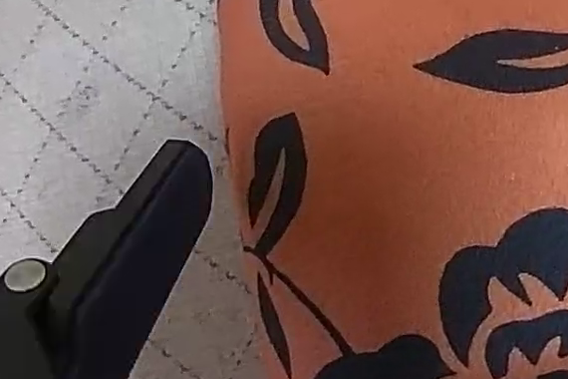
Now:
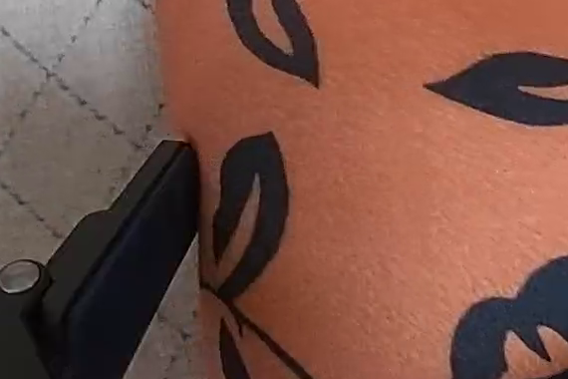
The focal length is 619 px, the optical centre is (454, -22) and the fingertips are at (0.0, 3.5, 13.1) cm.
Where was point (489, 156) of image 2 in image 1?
[471, 122]
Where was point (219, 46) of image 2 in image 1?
[255, 48]
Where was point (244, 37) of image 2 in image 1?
[273, 39]
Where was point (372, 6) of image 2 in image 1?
[374, 3]
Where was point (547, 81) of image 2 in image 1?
[528, 53]
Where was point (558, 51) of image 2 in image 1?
[539, 25]
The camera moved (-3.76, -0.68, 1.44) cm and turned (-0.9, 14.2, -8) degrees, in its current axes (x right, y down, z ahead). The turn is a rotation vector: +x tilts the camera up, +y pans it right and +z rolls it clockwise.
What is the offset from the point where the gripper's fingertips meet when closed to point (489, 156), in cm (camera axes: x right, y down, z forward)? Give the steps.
Same point in image 1: (471, 122)
Lens distortion: small
Without the rotation = (471, 122) rotated by (0.9, -14.2, 8) degrees = (296, 106)
Shift in x = 296 − 489 = -193 px
Pixels from centre = 296 − 454 = -158 px
Depth = (focal length × move right − pixels from centre × move ahead) / shift = (619 × (-3.76) − (-158) × 1.44) / (-193) = (-2327.44 − (-227.52)) / (-193) = -2099.92 / (-193) = 10.9 cm
Right of the camera = (x − centre x) × depth / focal length = (489 − 454) × 10.9 / 619 = 0.6 cm
Down from the camera = (y − centre y) × depth / focal length = (156 − (-22)) × 10.9 / 619 = 3.1 cm
Offset = (right, down, depth) − fingertips = (0.6, 3.1, 10.9) − (0.0, 3.5, 13.1) = (0.6, -0.4, -2.2) cm
Between the fingers? yes
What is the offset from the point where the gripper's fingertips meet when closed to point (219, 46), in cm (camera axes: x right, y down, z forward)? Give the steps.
Same point in image 1: (255, 48)
Lens distortion: significant, but it mostly cancels in the depth
Without the rotation = (255, 48) rotated by (0.9, -14.2, 8) degrees = (59, 3)
Shift in x = 59 − 219 = -160 px
Pixels from centre = 59 − 454 = -395 px
Depth = (focal length × move right − pixels from centre × move ahead) / shift = (619 × (-3.76) − (-395) × 1.44) / (-160) = (-2327.44 − (-568.8)) / (-160) = -1758.64 / (-160) = 11.0 cm
Right of the camera ≈ -4.4 cm
Down from the camera ≈ 1.3 cm
Offset = (right, down, depth) − fingertips = (-4.4, 1.3, 11.0) − (0.0, 3.5, 13.1) = (-4.4, -2.2, -2.1) cm
Between the fingers? no
